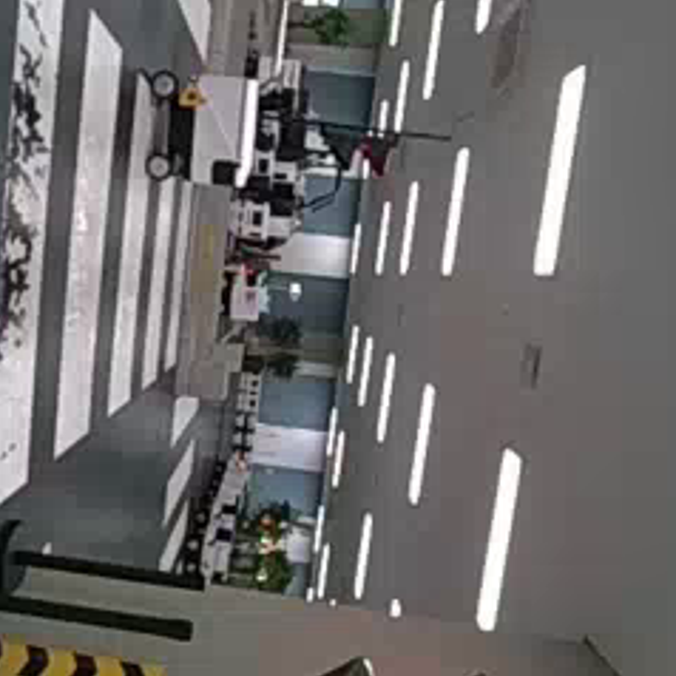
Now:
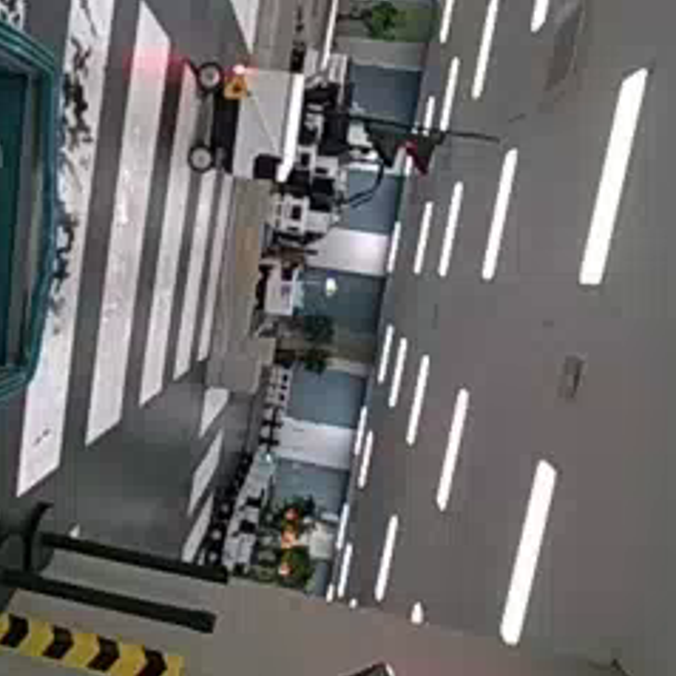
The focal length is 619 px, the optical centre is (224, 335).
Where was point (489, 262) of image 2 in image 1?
[448, 259]
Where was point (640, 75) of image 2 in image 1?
[579, 71]
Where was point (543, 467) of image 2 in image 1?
[509, 456]
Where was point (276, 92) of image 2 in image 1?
[231, 98]
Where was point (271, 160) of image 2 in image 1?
[228, 165]
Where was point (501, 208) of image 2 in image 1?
[456, 206]
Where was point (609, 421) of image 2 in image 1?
[569, 407]
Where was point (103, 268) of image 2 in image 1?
[64, 277]
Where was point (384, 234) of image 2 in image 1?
[346, 236]
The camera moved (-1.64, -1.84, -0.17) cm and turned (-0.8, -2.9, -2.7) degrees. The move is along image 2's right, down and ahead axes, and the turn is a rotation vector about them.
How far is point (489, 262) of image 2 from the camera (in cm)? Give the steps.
Same point in image 1: (448, 259)
Lens distortion: small
With the camera's turn undone = (448, 259) rotated by (0.8, 2.9, 2.7) degrees = (488, 260)
Shift in y = 260 - 262 = -2 px, too small to triangulate
Depth ≈ 607.7 cm
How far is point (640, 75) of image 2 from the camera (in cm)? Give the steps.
Same point in image 1: (579, 71)
Lens distortion: small
With the camera's turn undone = (579, 71) rotated by (0.8, 2.9, 2.7) degrees = (637, 71)
Shift in y = 71 - 75 = -4 px, too small to triangulate
Depth ≈ 349.8 cm
